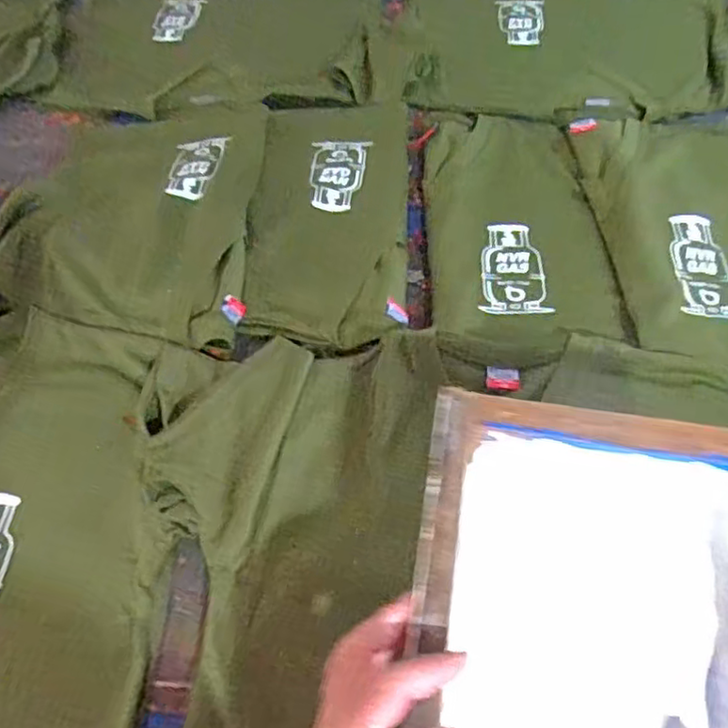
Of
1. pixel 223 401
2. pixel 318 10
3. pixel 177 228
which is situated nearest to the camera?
pixel 223 401

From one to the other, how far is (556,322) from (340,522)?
0.293m

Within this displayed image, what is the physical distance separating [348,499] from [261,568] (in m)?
0.090

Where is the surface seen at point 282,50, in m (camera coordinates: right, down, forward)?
(-0.118, -0.456, 0.964)

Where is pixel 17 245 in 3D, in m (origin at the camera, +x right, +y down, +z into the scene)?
(-0.364, -0.124, 0.697)

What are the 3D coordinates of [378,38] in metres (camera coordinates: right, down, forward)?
(0.021, -0.466, 0.948)

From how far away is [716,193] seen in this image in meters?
0.754

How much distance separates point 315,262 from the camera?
70.9 centimetres

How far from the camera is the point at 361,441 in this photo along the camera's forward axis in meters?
0.583

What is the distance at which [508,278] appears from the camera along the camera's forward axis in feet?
2.272

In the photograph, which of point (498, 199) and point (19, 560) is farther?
point (498, 199)

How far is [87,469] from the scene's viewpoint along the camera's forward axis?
0.680m

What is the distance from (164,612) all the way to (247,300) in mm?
303

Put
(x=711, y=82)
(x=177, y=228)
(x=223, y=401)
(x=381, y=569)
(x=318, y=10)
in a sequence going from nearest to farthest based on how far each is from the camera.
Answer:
(x=381, y=569) → (x=223, y=401) → (x=177, y=228) → (x=711, y=82) → (x=318, y=10)

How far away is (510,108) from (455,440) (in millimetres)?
576

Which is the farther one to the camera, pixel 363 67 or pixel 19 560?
pixel 363 67

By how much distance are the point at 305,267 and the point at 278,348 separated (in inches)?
4.37

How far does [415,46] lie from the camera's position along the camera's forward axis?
94.1cm

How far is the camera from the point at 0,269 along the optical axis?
0.680 meters

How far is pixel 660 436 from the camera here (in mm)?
442

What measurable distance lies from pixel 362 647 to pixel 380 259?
16.34 inches

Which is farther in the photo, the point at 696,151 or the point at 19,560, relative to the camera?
the point at 696,151

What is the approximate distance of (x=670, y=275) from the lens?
2.164 ft
